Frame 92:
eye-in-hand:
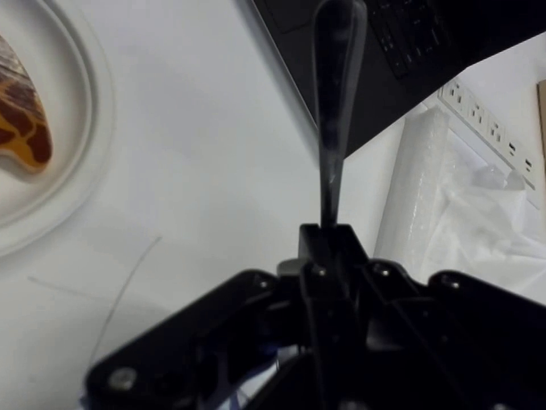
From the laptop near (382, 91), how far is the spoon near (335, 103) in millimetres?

229 mm

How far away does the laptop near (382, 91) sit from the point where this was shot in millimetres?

358 mm

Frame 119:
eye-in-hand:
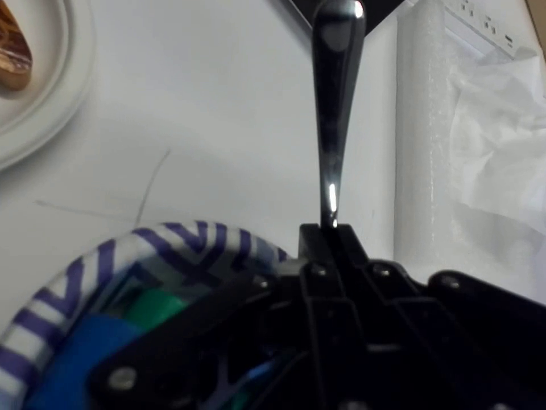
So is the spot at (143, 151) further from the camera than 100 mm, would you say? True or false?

true

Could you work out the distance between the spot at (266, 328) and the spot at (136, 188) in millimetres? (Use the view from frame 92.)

133 mm

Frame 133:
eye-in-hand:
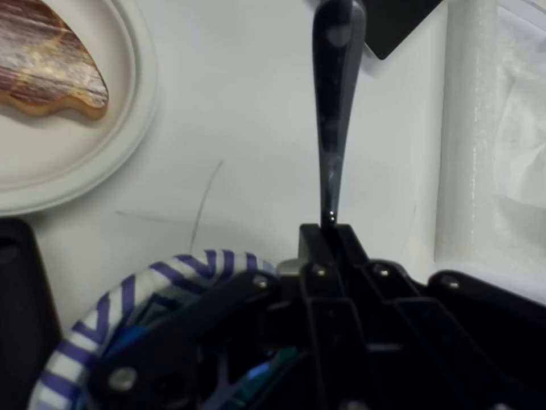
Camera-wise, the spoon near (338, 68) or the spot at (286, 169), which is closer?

the spoon near (338, 68)

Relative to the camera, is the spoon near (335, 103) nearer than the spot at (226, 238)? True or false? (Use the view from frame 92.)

true

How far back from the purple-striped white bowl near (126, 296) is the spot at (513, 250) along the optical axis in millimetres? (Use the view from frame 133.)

154 mm

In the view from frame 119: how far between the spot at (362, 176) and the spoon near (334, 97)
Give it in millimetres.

152 mm

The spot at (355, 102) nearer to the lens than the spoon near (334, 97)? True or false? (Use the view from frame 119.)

false

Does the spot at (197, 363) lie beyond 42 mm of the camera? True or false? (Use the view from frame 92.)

true

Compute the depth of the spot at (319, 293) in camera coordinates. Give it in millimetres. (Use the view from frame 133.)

116 mm

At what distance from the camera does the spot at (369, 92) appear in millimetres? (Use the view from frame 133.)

303 mm

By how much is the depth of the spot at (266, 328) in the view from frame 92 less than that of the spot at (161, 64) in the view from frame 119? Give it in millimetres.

97 mm

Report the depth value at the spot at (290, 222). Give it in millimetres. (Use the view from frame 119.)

238 mm

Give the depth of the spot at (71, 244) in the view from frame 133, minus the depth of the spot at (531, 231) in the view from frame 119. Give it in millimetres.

-117 mm

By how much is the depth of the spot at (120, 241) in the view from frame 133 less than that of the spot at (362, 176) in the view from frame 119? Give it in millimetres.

80 mm

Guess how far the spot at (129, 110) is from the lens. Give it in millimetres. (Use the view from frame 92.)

229 mm

